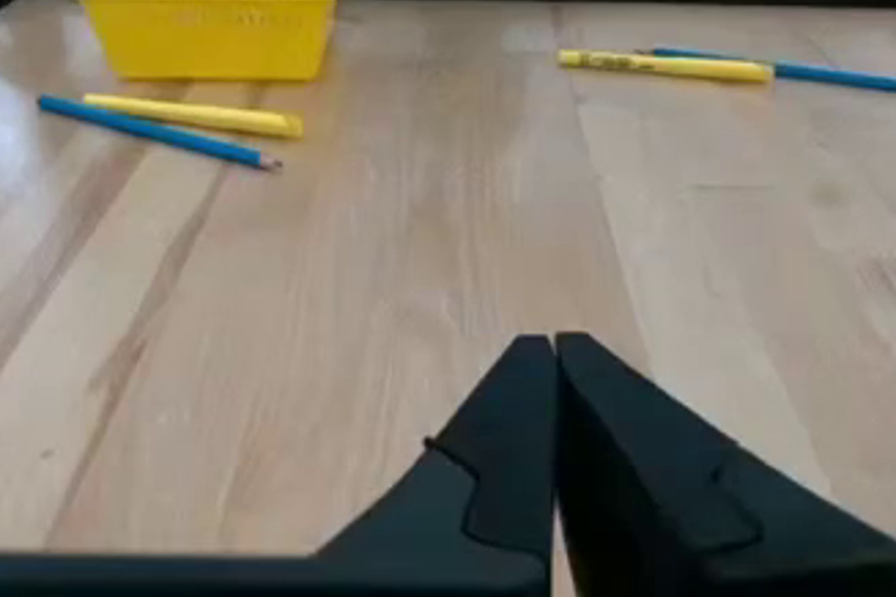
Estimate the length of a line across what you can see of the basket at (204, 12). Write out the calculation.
Physical size ≈ 14.3 cm
Opposite edges: (89, 13), (332, 13)
Apparent size = 332 - 89 = 243 px
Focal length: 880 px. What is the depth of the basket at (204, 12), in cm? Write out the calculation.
Depth = focal length · physical size / apparent size = 880 · 14.3 / 243 = 51.8 cm
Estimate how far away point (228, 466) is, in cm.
27.6
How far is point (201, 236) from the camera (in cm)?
39.4
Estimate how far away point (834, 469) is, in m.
0.281
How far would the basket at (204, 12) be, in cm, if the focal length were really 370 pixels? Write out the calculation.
Depth = focal length · physical size / apparent size = 370 · 14.3 / 243 = 21.8 cm
